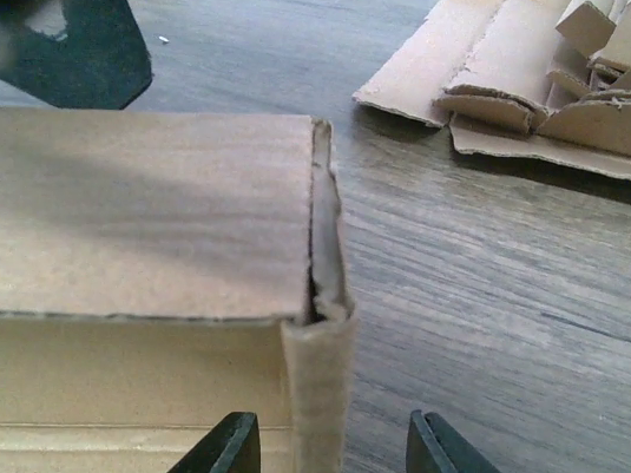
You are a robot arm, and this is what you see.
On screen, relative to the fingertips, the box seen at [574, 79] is higher.
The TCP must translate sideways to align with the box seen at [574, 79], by 13.9 centimetres to the right.
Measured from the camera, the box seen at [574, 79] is 26.2 centimetres away.
